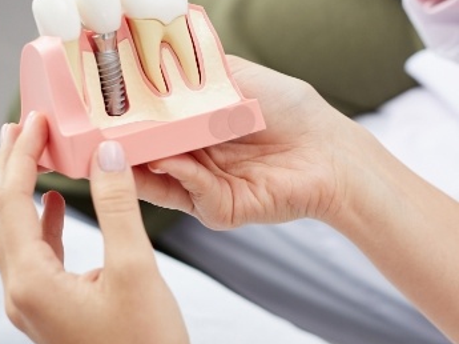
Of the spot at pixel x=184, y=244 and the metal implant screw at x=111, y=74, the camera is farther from the spot at pixel x=184, y=244.
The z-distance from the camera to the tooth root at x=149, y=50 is 73.6 cm.
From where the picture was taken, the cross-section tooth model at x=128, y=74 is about 73.6 cm away.
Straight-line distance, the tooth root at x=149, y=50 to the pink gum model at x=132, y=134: 5.3 cm.
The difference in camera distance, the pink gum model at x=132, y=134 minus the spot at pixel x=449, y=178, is -21.7 cm.
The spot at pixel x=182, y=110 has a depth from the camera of 72.2 cm.
